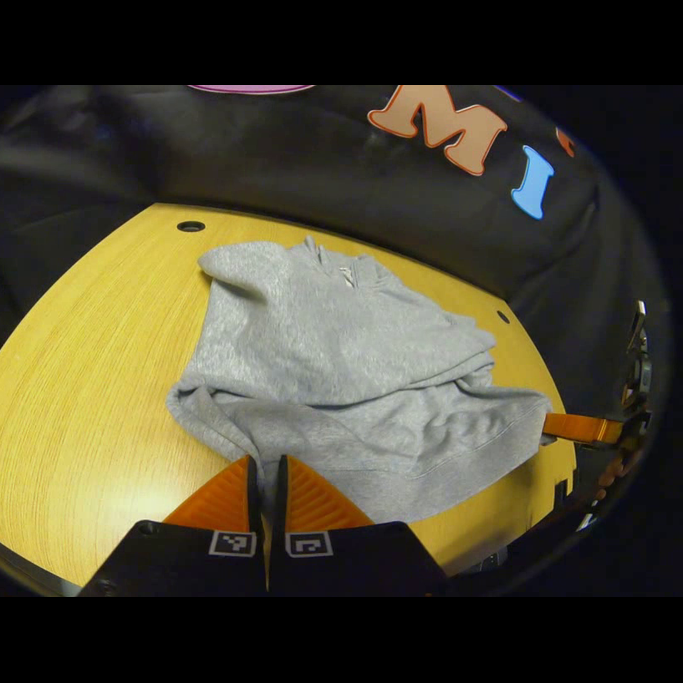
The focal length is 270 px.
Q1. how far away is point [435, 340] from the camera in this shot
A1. 34.8 cm

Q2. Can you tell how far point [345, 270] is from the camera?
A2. 42.7 cm

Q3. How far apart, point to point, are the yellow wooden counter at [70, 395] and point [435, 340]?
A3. 42.0 cm

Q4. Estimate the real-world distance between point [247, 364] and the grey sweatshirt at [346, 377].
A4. 9.2 cm

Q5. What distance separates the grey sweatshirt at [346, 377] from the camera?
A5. 24.7 cm

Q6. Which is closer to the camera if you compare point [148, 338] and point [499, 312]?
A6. point [148, 338]

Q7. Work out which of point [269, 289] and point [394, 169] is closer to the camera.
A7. point [269, 289]

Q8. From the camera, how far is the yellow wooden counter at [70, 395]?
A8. 13.8 cm

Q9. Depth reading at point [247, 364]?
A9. 22.3 cm

